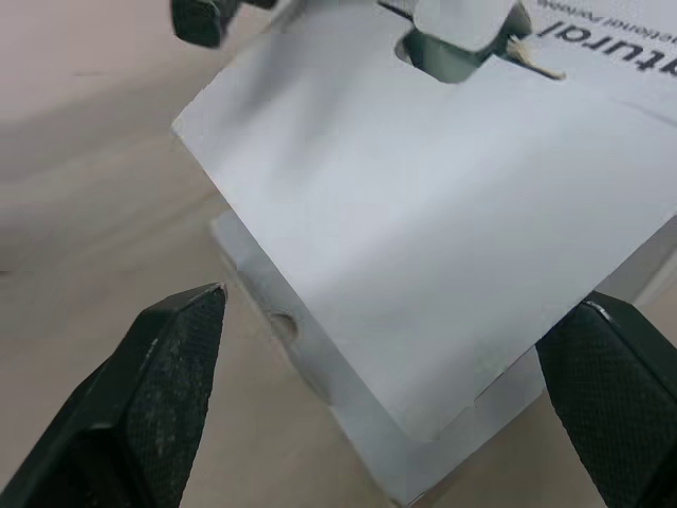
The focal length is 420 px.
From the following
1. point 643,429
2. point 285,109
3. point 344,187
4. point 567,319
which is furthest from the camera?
point 285,109

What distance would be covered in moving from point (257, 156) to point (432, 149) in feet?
0.176

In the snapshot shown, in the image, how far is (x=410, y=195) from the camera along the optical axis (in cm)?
9.8

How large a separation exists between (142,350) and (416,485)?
3.58 inches

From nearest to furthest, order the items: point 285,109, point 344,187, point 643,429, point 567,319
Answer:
point 643,429, point 567,319, point 344,187, point 285,109

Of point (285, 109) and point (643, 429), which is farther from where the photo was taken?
point (285, 109)

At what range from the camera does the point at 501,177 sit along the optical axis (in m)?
0.090

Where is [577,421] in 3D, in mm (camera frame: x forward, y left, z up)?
(79, -45, -30)

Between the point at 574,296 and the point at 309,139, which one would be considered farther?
the point at 309,139

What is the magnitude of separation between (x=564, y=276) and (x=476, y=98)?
1.98 inches

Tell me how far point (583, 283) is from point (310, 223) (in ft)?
0.203

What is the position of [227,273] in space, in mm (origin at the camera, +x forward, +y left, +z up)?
(193, 51, -6)

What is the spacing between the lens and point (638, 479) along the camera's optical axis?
0.064 m

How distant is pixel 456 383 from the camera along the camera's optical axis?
0.246ft

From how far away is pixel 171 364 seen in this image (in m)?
0.069

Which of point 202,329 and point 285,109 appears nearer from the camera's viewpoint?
point 202,329

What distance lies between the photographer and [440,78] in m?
0.113

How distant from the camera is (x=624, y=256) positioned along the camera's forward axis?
2.86 inches

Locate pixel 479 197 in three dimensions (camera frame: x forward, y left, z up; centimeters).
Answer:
(9.0, -3.0, 1.4)

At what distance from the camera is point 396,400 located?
3.06 inches

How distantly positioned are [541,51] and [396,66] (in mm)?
37

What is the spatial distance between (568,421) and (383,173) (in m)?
0.067

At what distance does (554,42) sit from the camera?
0.102 meters
